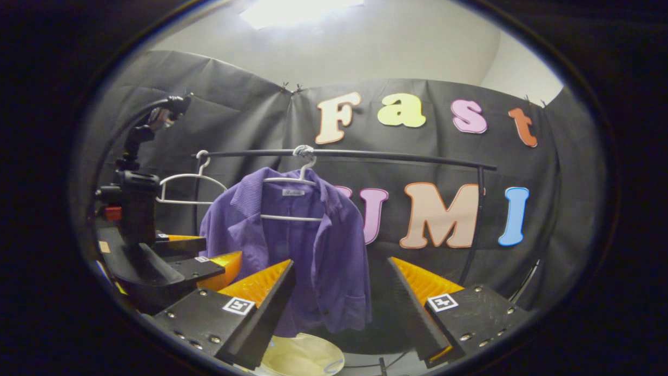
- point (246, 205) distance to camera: 28.9 cm.
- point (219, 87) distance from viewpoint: 61.6 cm.
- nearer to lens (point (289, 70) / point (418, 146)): Point (418, 146).
